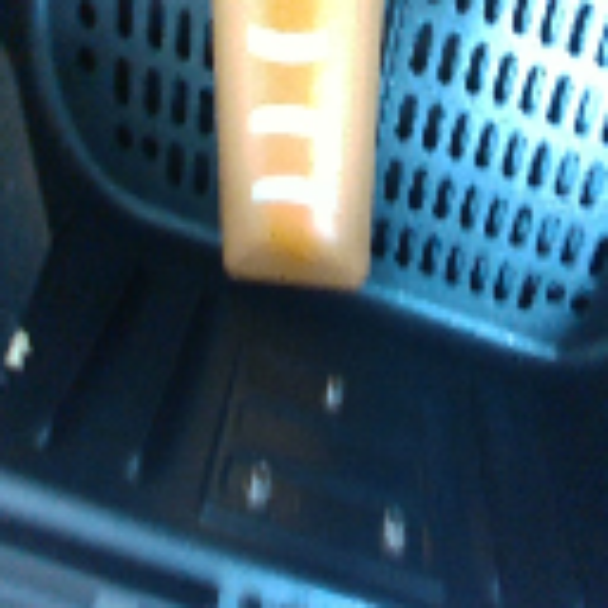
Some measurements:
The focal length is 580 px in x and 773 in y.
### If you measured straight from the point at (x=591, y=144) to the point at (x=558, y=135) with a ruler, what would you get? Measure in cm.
The 3D distance between the point at (x=591, y=144) and the point at (x=558, y=135) comes to 1.2 cm.

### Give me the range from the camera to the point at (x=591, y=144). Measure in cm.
From the lens, the point at (x=591, y=144) is about 21.8 cm away.

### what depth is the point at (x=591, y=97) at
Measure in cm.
The distance between the lens and the point at (x=591, y=97) is 21.4 cm.

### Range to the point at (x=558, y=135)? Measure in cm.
In camera coordinates, the point at (x=558, y=135) has a depth of 21.8 cm.

